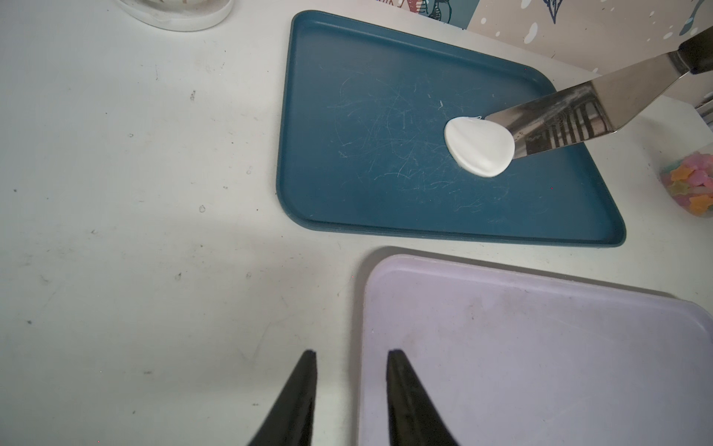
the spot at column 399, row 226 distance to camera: 217 mm.
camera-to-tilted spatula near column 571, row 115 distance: 257 mm.
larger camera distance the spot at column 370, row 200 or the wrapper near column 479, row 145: The wrapper near column 479, row 145.
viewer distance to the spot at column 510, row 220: 251 mm.
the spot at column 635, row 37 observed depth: 428 mm.
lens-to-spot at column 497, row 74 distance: 361 mm.
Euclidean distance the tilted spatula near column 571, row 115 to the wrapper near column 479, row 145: 93 mm.
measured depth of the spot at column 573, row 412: 189 mm.
